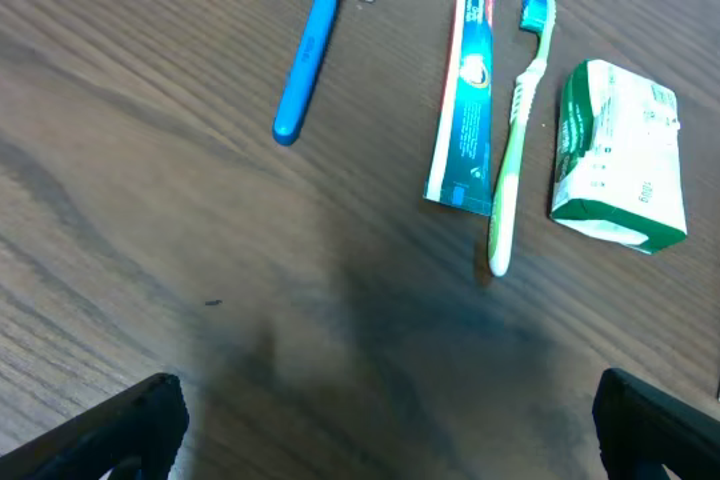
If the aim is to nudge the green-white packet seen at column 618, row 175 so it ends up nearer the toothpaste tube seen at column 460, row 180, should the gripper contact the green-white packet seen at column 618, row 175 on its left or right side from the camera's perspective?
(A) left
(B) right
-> B
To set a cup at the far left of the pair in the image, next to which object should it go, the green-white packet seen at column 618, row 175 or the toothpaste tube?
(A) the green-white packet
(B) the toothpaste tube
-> B
